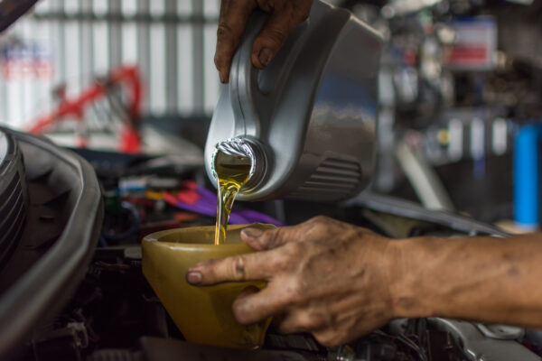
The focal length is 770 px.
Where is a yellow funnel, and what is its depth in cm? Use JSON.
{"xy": [203, 300], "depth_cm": 55.6}
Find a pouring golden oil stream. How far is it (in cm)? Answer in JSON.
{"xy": [228, 185], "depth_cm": 69.7}
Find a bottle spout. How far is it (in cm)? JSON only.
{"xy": [244, 152], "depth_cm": 70.7}
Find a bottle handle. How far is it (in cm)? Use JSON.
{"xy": [247, 80], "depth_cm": 73.0}
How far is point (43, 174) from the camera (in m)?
0.765
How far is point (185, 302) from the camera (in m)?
0.563
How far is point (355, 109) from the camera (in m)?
0.856
